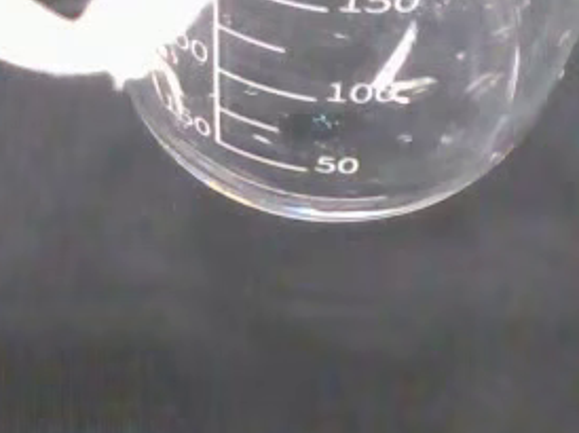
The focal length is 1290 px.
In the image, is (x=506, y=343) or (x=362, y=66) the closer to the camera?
(x=362, y=66)

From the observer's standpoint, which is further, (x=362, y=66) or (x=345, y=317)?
(x=345, y=317)

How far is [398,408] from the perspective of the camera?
0.18m

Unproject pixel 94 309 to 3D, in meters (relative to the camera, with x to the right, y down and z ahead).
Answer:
(-0.029, 0.014, 0.187)

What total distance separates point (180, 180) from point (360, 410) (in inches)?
1.86

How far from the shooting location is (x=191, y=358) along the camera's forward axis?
0.18 metres

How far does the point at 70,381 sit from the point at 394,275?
0.169ft

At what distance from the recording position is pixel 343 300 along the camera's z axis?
19.3 cm

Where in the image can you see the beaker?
(387, 41)

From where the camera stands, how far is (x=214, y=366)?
7.23 inches

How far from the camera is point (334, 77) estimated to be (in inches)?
6.55

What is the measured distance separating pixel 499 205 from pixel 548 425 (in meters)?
0.04

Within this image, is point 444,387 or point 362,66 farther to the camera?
point 444,387

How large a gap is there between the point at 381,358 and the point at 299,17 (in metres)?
0.06

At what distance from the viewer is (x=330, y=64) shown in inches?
6.47

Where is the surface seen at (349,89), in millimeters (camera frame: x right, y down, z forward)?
(8, -16, 168)

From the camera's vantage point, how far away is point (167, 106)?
0.19 m

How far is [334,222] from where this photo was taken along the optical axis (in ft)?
0.65
